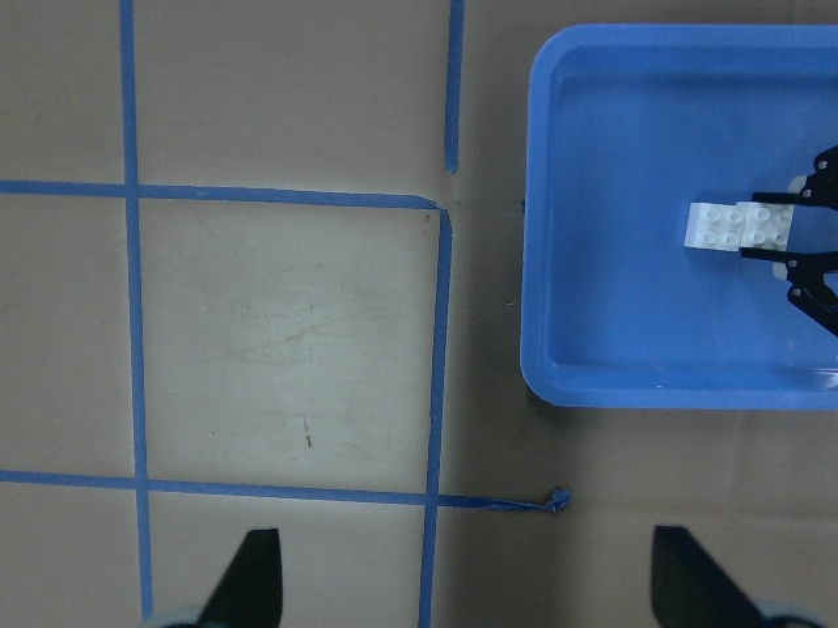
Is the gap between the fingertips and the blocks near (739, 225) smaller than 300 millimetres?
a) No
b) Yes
a
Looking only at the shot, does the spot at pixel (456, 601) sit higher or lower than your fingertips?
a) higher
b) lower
b
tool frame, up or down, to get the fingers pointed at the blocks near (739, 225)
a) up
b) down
a
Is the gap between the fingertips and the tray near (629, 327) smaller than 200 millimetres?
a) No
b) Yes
a
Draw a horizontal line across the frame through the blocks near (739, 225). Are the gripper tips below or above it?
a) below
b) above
a
